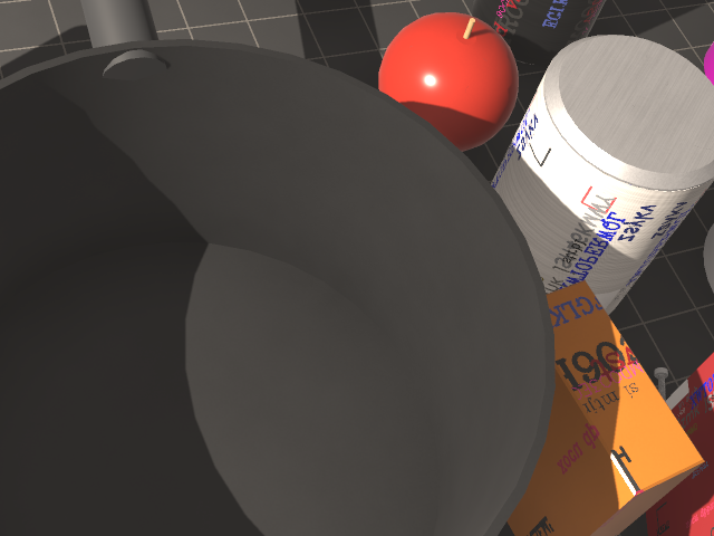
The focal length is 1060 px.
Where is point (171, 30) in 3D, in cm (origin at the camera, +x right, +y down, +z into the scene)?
(-8.8, -11.2, 50.7)

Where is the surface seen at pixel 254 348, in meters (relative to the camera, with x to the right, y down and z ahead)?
(-0.040, 0.032, 0.420)

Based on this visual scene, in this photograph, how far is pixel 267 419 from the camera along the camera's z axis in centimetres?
40.5

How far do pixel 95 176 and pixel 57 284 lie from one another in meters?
0.054

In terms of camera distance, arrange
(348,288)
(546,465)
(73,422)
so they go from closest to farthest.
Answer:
1. (546,465)
2. (73,422)
3. (348,288)

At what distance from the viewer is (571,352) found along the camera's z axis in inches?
13.61

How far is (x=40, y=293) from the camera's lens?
41.5 centimetres

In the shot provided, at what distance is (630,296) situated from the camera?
18.71 inches

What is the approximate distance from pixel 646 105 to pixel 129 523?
237 mm

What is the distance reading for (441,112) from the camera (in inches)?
18.01

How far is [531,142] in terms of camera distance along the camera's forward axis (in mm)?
394

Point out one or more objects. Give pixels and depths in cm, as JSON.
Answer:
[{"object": "can", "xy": [611, 160], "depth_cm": 36.7}, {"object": "box", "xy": [600, 431], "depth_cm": 33.2}]

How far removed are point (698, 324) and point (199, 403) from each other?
226 millimetres

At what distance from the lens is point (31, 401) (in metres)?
0.391

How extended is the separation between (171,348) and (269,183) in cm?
7.4

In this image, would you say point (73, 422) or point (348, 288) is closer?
point (73, 422)

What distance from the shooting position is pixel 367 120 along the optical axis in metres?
0.363
